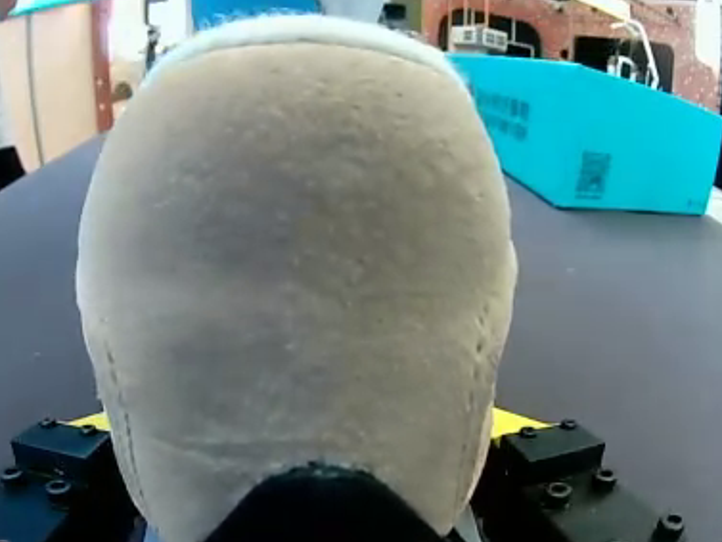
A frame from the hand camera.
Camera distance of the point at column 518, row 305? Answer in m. 0.214 metres.
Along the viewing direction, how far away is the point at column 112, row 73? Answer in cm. 369.8 centimetres.
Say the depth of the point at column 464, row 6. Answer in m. 5.331 metres.
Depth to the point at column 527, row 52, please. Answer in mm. 5375 millimetres.
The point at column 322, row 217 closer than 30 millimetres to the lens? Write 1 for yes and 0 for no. 0
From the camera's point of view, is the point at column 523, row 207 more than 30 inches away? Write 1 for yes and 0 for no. 0
